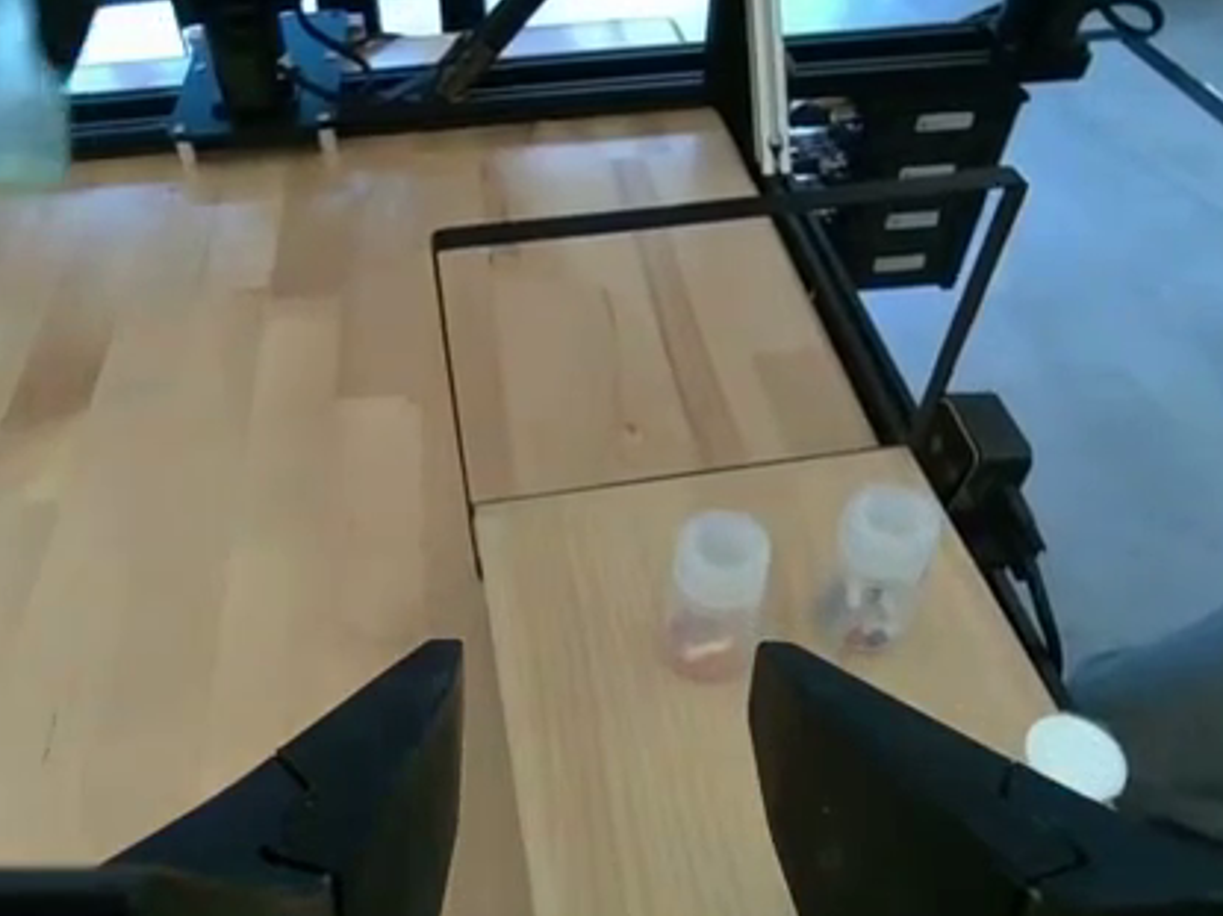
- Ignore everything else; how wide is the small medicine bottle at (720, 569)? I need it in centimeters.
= 3.1
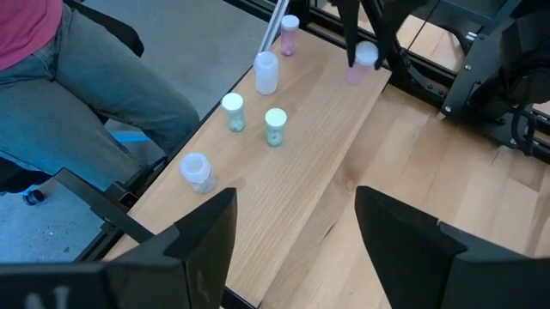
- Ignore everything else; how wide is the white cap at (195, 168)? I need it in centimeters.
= 3.2
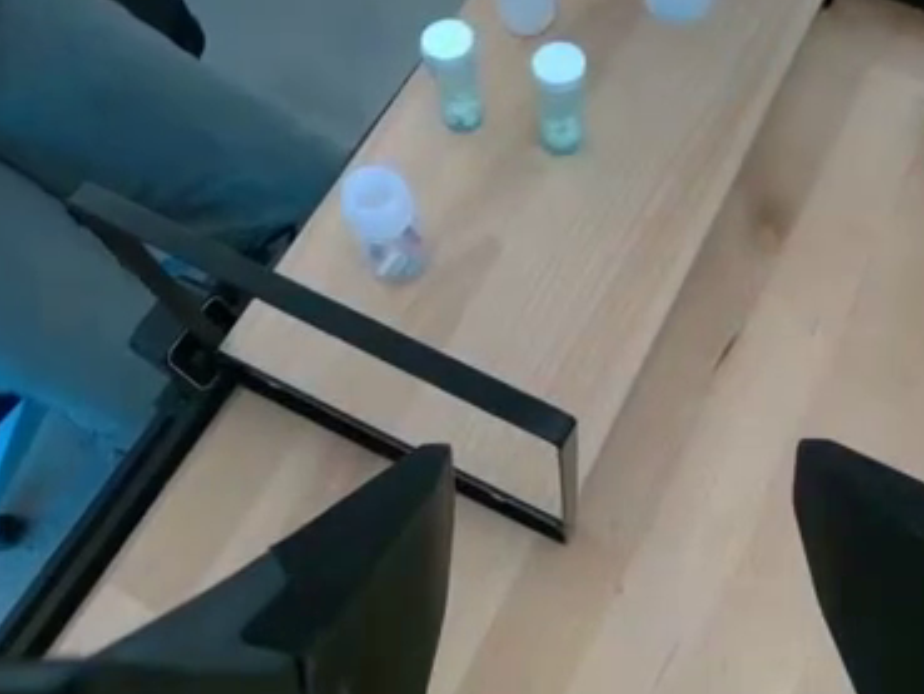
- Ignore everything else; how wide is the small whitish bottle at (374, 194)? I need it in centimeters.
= 2.9
